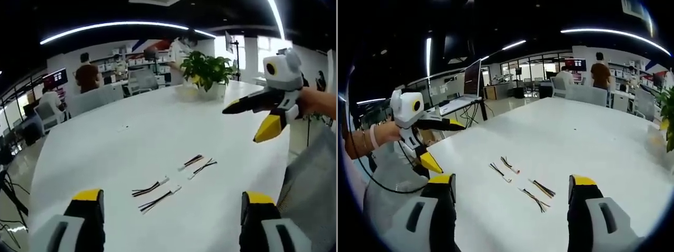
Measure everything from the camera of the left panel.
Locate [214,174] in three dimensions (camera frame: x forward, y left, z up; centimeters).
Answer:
(27.7, -11.0, -11.6)

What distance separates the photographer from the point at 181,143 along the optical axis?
415mm

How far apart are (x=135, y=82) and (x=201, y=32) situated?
14.667ft

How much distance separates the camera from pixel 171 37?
5052 millimetres

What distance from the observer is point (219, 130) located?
1.516ft

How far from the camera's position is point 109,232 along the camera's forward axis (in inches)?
6.30

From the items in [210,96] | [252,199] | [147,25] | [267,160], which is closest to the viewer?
[252,199]

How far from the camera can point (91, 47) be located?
3.710m

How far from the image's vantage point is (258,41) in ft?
11.668

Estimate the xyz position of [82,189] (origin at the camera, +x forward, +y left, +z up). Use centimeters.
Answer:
(25.4, 22.8, -16.1)

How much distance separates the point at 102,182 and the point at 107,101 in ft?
3.045

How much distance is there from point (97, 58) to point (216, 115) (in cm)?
519.6

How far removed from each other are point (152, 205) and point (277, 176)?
31.4cm

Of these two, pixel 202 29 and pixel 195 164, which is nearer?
pixel 195 164

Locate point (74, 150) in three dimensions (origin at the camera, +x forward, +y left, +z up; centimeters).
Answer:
(42.3, 38.7, -9.4)

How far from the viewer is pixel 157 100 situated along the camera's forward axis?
0.929m

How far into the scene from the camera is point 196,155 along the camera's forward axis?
348 millimetres

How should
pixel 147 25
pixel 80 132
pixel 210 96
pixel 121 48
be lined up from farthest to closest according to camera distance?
pixel 121 48 > pixel 147 25 > pixel 210 96 > pixel 80 132

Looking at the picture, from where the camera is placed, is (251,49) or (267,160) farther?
(251,49)

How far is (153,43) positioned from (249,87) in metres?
5.115

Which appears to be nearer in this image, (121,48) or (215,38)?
(121,48)

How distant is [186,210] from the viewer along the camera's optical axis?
20.4cm

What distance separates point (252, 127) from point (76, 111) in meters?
1.261
